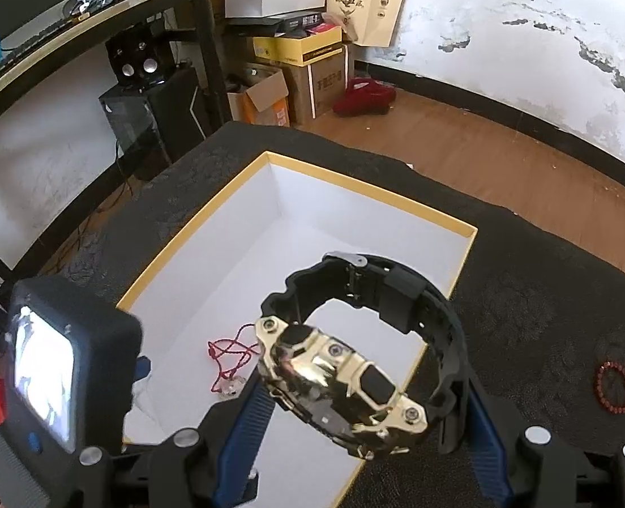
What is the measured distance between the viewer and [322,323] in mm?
359

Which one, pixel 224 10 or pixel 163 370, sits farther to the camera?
pixel 224 10

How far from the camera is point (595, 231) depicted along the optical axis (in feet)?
3.123

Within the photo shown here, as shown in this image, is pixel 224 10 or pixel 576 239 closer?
pixel 576 239

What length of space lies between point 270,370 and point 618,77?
1567 millimetres

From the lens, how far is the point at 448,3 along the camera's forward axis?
109.9 cm

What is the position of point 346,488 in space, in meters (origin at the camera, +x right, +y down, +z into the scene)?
(0.016, 0.140, 0.174)

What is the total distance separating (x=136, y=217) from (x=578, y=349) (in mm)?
642

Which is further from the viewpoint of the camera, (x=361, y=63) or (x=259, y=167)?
(x=361, y=63)

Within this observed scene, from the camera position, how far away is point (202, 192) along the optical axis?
0.515m

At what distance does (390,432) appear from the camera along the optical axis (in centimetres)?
7.3

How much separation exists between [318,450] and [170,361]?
186 mm

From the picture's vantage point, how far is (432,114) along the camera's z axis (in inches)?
55.57

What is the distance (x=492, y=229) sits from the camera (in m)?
0.421

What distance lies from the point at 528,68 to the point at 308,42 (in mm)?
893

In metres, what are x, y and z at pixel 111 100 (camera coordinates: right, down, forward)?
(-0.716, -0.539, 0.978)

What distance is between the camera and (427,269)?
361 millimetres
